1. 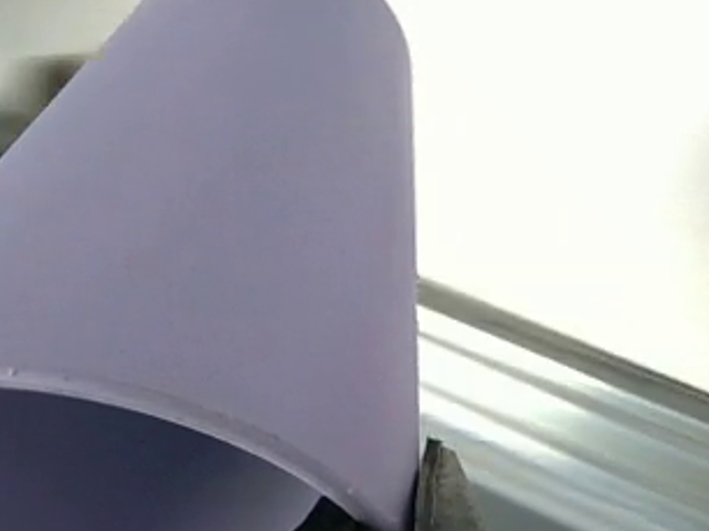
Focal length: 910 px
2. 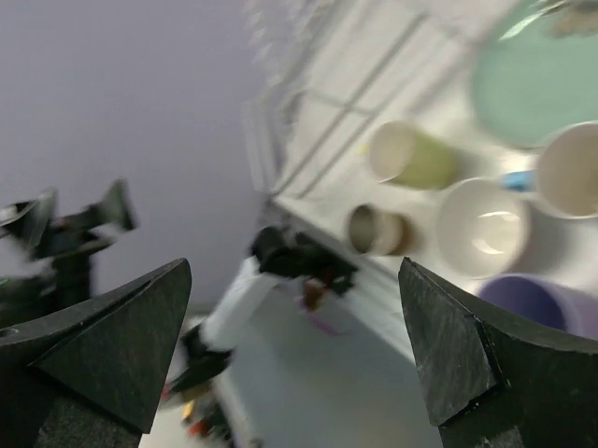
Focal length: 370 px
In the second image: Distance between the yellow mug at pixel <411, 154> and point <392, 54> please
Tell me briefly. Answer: I get 27.9 cm.
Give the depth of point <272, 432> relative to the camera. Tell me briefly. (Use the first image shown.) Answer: It's roughly 9.9 cm from the lens.
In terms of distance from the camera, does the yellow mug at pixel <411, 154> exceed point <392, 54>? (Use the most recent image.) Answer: no
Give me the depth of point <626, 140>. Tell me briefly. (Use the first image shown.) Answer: Approximately 34.4 cm.
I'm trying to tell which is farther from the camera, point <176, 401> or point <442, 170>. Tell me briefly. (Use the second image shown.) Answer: Point <176, 401> lies farther out.
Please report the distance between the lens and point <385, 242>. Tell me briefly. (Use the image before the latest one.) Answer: Point <385, 242> sits about 14.0 cm away.
